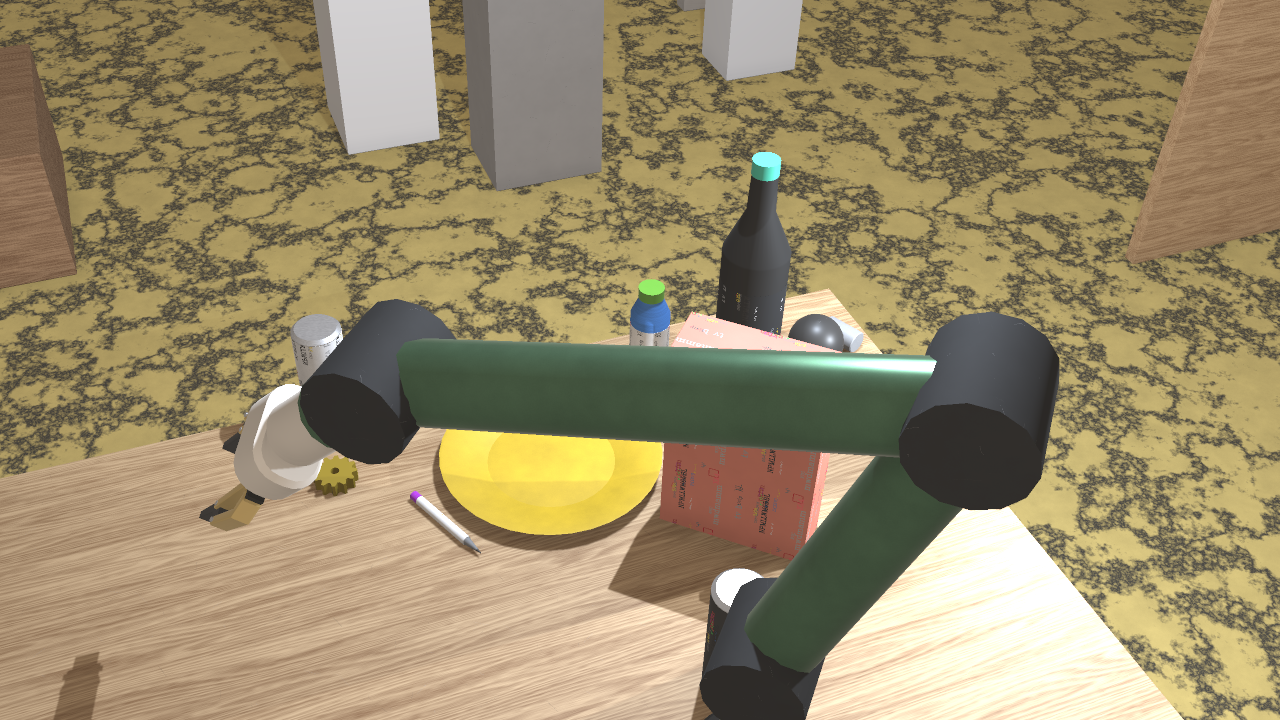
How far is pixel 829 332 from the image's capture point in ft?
4.978

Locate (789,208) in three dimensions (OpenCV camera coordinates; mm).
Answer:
(369, -374, 3204)

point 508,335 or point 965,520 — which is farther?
point 508,335

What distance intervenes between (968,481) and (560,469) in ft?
2.279

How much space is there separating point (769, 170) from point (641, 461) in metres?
0.341

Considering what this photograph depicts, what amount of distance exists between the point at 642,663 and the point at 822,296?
62.0 cm

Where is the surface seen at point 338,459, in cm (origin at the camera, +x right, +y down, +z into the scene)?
(-32.5, 10.7, 139.8)

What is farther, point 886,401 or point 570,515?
point 570,515

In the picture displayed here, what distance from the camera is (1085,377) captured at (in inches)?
108.40

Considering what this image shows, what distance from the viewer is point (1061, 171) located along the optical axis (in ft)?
11.076

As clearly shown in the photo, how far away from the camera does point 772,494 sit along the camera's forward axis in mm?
1281

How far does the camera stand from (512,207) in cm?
316.8

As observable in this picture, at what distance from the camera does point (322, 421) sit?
3.081 feet

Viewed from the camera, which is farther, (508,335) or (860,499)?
(508,335)

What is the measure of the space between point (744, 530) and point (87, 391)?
178.2 centimetres

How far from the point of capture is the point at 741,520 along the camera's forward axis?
1.321m

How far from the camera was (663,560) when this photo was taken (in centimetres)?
132.5
